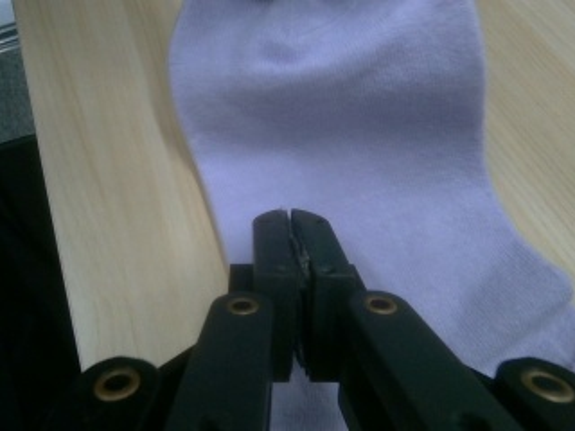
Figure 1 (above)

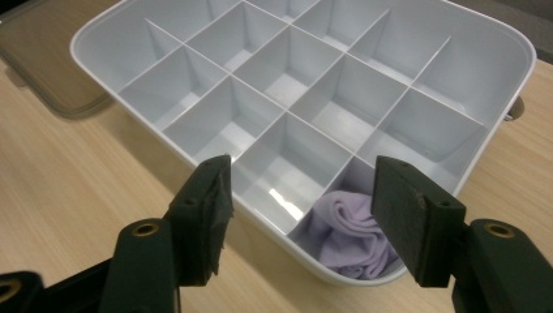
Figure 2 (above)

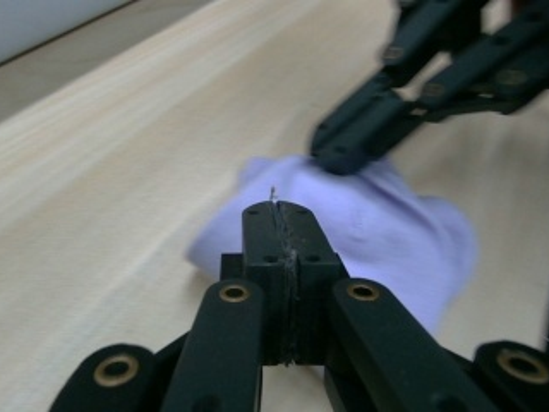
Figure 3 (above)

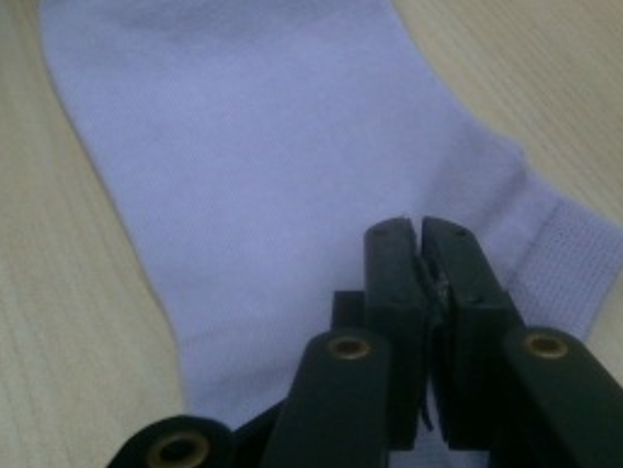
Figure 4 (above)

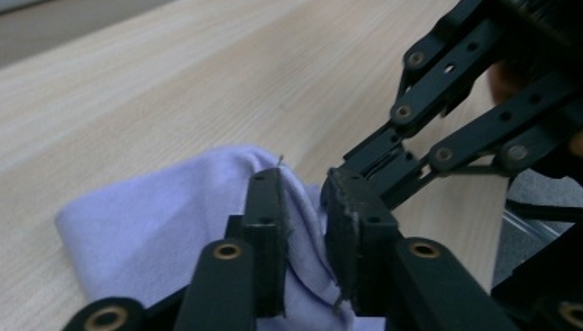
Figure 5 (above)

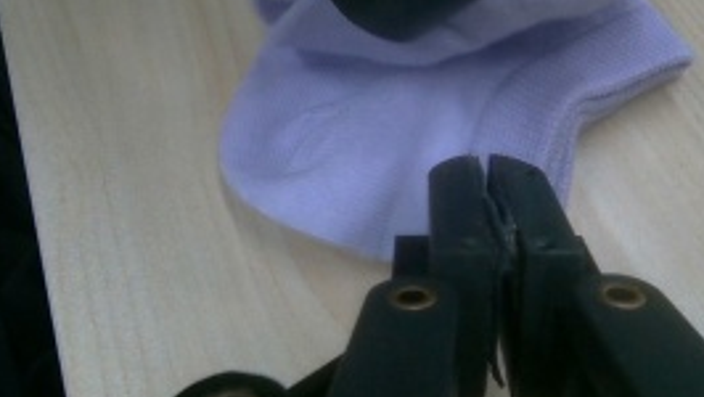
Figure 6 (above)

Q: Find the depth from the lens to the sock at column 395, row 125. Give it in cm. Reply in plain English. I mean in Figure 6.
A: The camera is 10.4 centimetres from the sock at column 395, row 125.
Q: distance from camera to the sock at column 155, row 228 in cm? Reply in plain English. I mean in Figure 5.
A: I'd estimate 10.9 centimetres.
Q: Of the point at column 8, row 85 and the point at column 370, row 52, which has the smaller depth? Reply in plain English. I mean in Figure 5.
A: Going with the point at column 8, row 85.
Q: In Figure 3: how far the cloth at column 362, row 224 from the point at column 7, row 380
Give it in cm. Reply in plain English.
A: 12.3 centimetres
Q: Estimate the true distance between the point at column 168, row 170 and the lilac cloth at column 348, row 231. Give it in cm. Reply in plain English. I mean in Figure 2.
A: About 17.4 centimetres apart.
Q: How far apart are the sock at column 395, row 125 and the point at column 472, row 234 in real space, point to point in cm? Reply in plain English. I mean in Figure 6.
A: approx 3.8 centimetres
